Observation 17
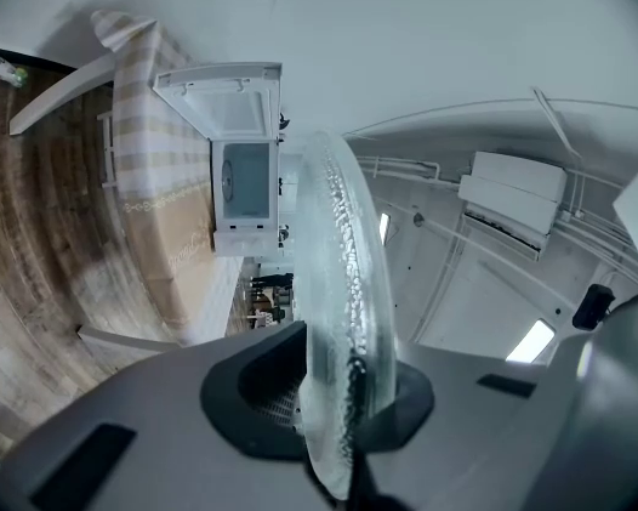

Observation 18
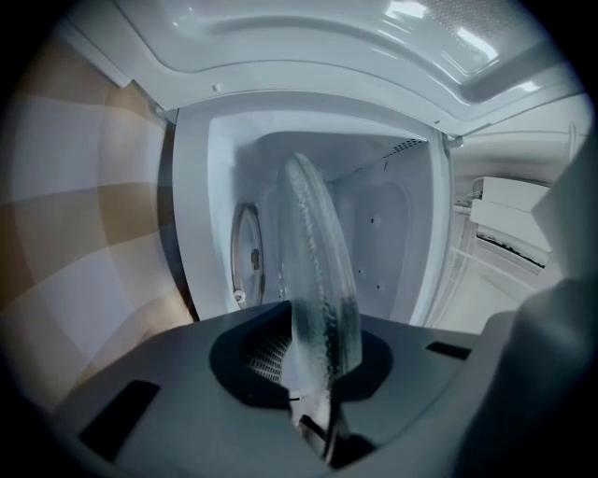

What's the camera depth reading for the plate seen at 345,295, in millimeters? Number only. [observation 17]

82

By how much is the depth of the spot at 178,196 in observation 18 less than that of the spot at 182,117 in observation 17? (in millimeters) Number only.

238

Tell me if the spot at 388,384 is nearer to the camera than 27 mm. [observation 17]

Nope

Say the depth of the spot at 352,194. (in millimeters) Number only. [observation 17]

86

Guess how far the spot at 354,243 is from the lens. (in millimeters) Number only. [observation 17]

81

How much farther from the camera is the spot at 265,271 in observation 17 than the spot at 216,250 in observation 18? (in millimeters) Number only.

5869

